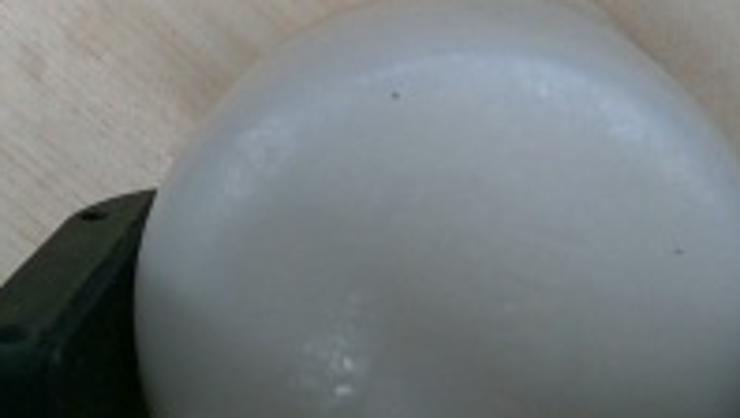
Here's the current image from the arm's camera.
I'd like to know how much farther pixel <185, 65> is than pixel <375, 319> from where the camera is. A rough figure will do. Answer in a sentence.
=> Along the depth axis, pixel <185, 65> lies beyond pixel <375, 319> by 6 centimeters.
